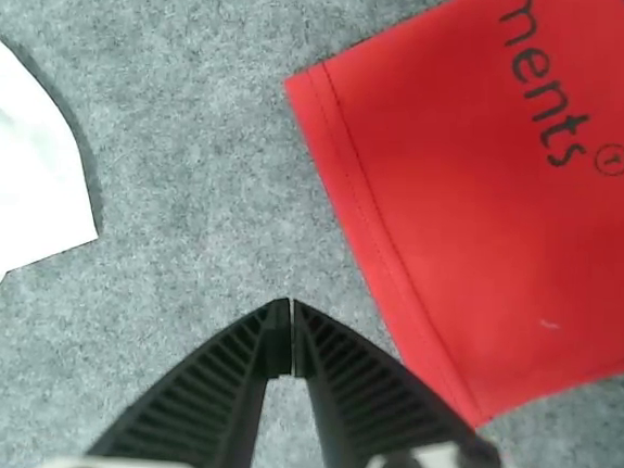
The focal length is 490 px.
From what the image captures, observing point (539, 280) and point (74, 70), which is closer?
point (539, 280)

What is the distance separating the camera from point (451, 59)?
17.6 centimetres

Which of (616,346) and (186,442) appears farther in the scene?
(616,346)

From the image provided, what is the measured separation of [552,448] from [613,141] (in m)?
0.119

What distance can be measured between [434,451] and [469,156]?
12.3cm

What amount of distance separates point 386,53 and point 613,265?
0.111 metres

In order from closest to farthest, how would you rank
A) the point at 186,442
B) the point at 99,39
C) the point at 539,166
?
the point at 186,442
the point at 539,166
the point at 99,39

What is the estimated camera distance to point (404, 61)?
0.178 metres

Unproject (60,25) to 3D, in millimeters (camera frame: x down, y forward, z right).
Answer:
(-87, 205, -105)

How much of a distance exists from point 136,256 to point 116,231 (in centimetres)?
1.3

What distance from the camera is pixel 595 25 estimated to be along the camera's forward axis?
16.8 cm

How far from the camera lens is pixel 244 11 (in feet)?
0.635

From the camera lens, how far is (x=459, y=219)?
179mm

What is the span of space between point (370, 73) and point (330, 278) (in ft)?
0.266

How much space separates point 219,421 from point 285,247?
0.116m

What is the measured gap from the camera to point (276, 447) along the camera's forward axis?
0.212 metres

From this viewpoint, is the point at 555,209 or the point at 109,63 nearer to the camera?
the point at 555,209

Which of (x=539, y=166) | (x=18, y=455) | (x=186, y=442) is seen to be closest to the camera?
(x=186, y=442)

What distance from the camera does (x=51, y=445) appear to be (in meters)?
0.232

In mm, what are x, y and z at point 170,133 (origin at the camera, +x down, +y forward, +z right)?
(-42, 203, -58)

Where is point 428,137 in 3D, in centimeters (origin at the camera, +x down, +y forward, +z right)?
(-3.5, 17.9, 4.3)

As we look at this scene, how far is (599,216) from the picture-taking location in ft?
0.569

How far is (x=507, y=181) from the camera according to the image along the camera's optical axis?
17.6cm
